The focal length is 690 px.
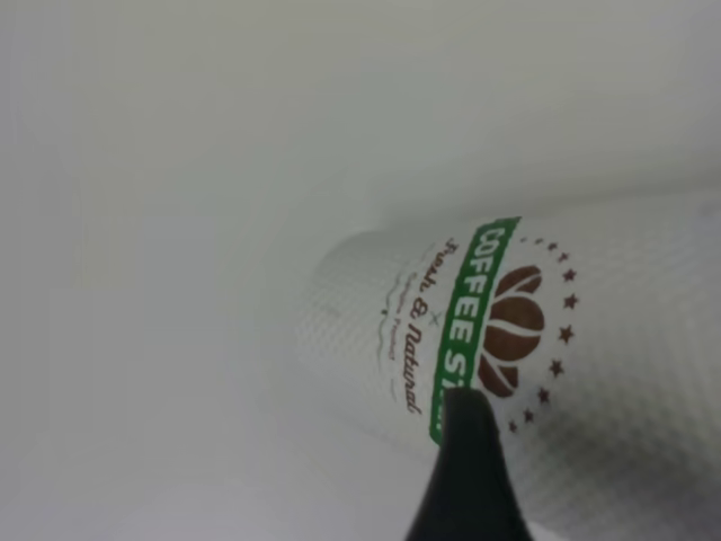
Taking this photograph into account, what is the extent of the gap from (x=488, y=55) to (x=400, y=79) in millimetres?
33

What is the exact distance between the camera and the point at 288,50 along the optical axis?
0.881 feet

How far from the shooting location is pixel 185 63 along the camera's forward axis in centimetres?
30.4

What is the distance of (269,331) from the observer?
0.288 metres

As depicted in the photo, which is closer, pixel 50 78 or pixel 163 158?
pixel 163 158

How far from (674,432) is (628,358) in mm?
14

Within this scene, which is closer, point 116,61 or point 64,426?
point 116,61

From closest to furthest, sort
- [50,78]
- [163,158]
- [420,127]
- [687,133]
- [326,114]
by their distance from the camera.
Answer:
[687,133] → [420,127] → [326,114] → [163,158] → [50,78]

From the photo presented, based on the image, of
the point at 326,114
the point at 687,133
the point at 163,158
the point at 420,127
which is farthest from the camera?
the point at 163,158

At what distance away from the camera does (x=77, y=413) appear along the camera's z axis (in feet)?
1.227

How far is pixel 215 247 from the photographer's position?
304 mm

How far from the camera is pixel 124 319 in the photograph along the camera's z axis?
0.345 meters

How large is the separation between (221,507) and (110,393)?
9.0 cm

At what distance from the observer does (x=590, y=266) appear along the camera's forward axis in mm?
131

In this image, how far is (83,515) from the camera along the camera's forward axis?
1.235 ft

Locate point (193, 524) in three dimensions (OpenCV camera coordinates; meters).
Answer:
(-0.081, 0.115, 0.324)

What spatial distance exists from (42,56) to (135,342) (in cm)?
16.1

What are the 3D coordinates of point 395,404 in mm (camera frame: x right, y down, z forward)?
(7, 30, 166)

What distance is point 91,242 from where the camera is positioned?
0.356 meters

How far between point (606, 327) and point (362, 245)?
3.34 inches

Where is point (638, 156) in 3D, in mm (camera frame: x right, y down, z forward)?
(76, -35, 197)

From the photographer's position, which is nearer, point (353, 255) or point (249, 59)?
point (353, 255)

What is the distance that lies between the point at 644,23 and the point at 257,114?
0.492ft
